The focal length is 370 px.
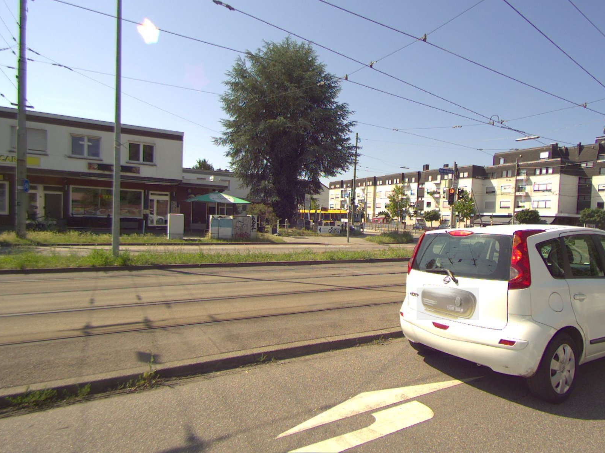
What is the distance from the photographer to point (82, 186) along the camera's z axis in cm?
3007

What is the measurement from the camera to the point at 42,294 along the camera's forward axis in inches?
257

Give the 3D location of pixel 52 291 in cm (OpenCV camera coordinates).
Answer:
(-445, 111, 677)

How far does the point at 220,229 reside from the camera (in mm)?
22532

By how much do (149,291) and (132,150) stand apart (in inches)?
1003

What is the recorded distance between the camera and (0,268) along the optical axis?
842 centimetres

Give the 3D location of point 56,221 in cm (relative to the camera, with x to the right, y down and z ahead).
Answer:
(-1363, -24, 2107)

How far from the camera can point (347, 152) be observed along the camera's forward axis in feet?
135

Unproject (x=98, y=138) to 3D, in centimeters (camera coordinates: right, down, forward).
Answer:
(-1326, -551, 2461)

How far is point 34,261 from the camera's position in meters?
8.88

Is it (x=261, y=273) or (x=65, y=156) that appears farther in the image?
(x=65, y=156)

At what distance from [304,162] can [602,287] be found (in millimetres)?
33591

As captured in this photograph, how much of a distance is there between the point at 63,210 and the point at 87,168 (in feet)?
11.7

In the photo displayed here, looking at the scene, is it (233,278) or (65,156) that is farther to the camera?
(65,156)

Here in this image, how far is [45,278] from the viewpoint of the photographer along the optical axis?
7.91 m

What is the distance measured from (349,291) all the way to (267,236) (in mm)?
16123

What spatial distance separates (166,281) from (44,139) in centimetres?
2068

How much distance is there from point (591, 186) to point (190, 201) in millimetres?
65342

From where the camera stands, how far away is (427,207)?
76330mm

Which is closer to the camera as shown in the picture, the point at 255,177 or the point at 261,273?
the point at 261,273

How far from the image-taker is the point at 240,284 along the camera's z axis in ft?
25.9

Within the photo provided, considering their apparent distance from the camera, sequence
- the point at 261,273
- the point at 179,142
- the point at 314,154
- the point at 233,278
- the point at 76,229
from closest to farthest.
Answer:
the point at 233,278 < the point at 261,273 < the point at 76,229 < the point at 179,142 < the point at 314,154

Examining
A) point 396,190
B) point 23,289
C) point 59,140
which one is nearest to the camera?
point 23,289
